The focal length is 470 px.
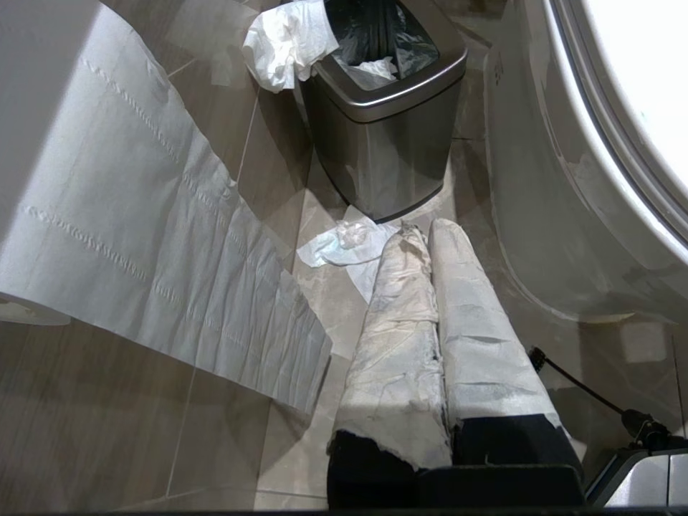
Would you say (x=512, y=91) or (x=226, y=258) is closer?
(x=226, y=258)

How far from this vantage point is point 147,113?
0.570 feet

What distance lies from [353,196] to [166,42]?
1.352 feet

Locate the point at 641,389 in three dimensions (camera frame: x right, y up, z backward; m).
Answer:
(0.436, -0.193, -0.634)

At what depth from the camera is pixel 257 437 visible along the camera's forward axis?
657 millimetres

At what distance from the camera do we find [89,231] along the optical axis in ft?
0.500

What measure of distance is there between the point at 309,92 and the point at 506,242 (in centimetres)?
38.1

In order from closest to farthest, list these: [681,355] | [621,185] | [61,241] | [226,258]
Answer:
[61,241]
[226,258]
[621,185]
[681,355]

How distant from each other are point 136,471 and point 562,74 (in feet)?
1.538

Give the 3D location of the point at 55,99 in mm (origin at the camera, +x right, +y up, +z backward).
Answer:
(-84, 47, -142)

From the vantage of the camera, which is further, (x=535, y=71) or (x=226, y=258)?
(x=535, y=71)

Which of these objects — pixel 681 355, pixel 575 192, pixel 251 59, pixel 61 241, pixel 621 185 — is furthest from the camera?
pixel 681 355

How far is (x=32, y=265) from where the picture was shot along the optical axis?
133mm

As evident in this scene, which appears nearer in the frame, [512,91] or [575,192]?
[575,192]

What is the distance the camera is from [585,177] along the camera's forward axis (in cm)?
36.8

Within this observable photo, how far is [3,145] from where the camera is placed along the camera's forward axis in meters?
0.133

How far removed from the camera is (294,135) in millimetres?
742

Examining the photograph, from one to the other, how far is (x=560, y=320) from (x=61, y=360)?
64.3 centimetres

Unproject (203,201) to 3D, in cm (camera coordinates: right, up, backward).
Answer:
(-6.6, 2.7, -22.4)

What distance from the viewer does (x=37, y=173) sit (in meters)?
0.136

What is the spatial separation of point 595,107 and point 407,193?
39.7 centimetres

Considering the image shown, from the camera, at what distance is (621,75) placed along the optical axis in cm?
31.7

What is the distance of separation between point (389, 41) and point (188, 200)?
0.560 m
